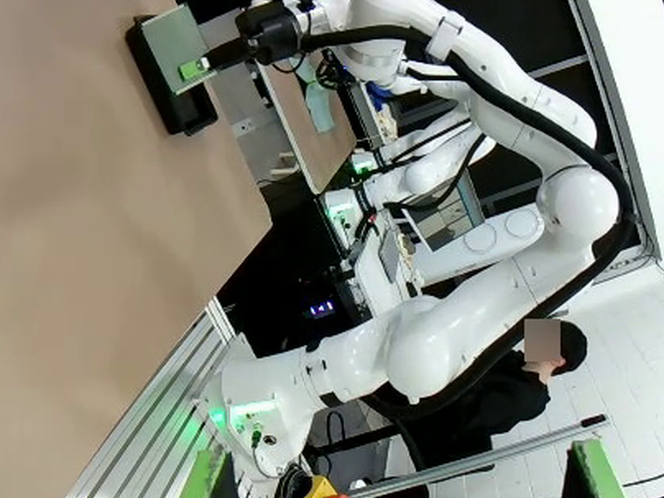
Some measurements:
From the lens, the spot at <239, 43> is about 32.6 inches away.
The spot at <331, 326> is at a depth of 110.9 inches.
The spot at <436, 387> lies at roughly 34.1 inches from the camera.
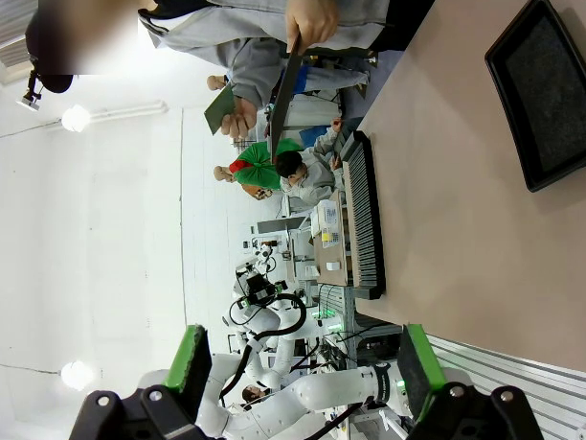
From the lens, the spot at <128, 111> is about 213.3 inches away.
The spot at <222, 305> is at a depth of 206.7 inches.
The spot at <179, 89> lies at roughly 208.2 inches from the camera.
